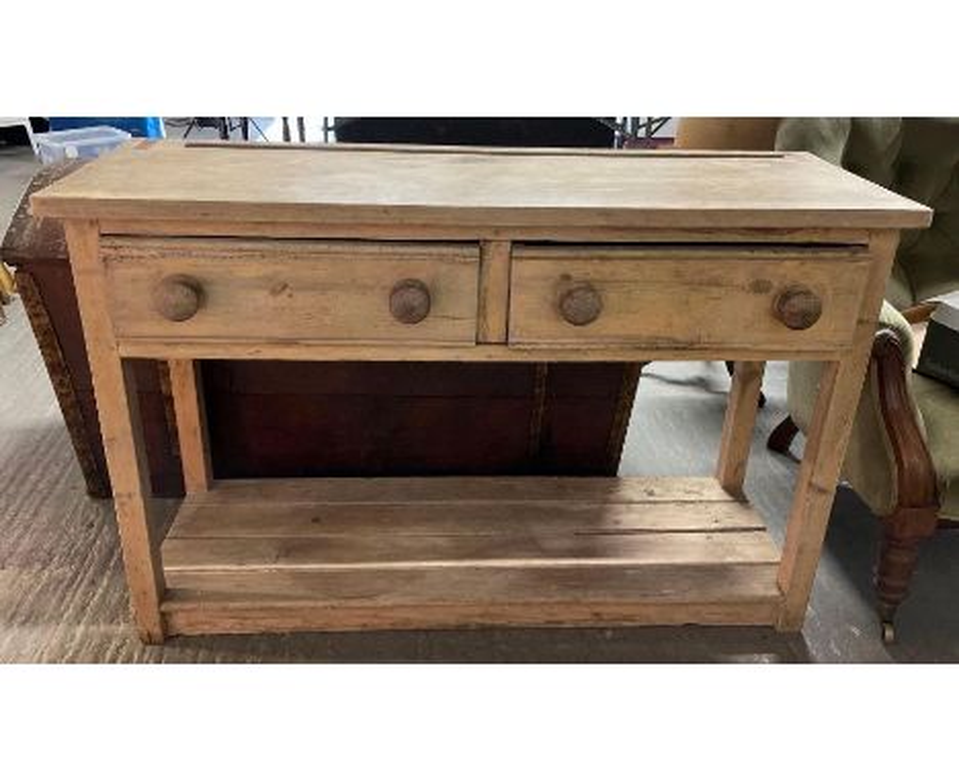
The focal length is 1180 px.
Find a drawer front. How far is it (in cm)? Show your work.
Location: (294, 292)
Endpoints: (109, 287), (474, 296)
Size in pixels = √((474 - 109)² + (296 - 287)²) = 365 px
Real size ≈ 57.5 cm
Distance = focal length × real size / size in pixels = 1180 × 57.5 / 365 = 185.9 cm
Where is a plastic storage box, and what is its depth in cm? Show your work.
Location: (78, 144)
Endpoints: (37, 148), (130, 136)
Size in pixels = √((130 - 37)² + (148 - 136)²) = 94 px
Real size ≈ 30.7 cm
Distance = focal length × real size / size in pixels = 1180 × 30.7 / 94 = 385.4 cm
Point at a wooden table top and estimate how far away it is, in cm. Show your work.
Location: (476, 185)
Endpoints: (33, 197), (931, 216)
Size in pixels = √((931 - 33)² + (216 - 197)²) = 898 px
Real size ≈ 145.2 cm
Distance = focal length × real size / size in pixels = 1180 × 145.2 / 898 = 190.8 cm
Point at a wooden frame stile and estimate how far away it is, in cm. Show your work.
Location: (117, 433)
Endpoints: (80, 220), (158, 642)
Size in pixels = √((158 - 80)² + (642 - 220)²) = 429 px
Real size ≈ 72.1 cm
Distance = focal length × real size / size in pixels = 1180 × 72.1 / 429 = 198.3 cm
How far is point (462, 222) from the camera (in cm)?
182.4
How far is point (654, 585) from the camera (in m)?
2.229
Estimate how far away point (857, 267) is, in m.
1.902
